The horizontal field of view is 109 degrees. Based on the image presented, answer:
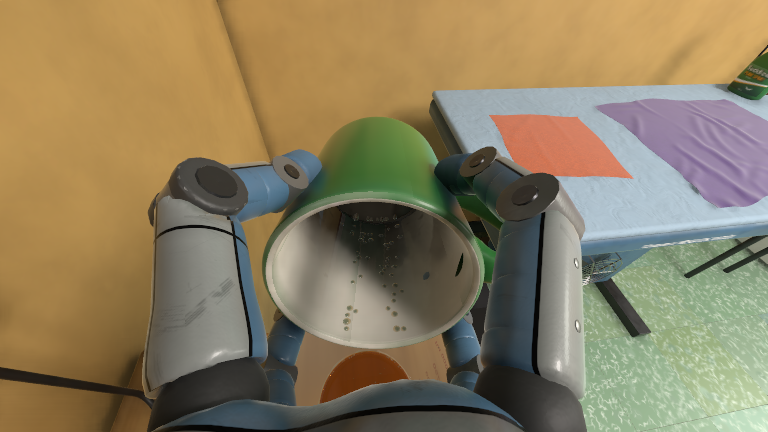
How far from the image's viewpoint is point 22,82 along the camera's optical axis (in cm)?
22.4

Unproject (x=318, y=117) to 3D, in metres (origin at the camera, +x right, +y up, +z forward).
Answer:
(-0.209, 0.314, 0.873)

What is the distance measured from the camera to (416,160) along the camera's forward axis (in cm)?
10.7

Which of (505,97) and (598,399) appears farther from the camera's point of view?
(598,399)

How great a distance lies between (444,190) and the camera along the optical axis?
98 millimetres

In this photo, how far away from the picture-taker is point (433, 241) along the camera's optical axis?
0.487 ft

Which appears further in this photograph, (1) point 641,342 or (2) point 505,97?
(1) point 641,342

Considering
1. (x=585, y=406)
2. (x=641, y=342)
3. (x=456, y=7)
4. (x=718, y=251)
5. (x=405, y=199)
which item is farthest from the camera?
(x=718, y=251)

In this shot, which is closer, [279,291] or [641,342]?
[279,291]

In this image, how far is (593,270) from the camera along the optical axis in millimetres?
1075

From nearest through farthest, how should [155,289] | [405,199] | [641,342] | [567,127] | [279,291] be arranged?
[155,289] → [405,199] → [279,291] → [567,127] → [641,342]

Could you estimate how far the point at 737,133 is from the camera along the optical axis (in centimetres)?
64.4

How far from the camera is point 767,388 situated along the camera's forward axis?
1076 millimetres

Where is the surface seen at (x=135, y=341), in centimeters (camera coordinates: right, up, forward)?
(-28.6, -14.5, 31.6)

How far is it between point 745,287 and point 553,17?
5.658 feet

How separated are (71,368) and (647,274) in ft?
6.512

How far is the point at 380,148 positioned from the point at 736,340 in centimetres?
196.3

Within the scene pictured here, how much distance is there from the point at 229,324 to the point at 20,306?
0.308 m

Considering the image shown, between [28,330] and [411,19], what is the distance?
2.787ft

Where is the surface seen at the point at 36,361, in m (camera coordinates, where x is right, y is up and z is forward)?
(-0.276, -0.115, 0.218)

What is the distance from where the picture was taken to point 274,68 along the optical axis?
74.7 cm

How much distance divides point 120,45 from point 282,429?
48.5 cm

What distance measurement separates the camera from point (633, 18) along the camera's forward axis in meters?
0.788
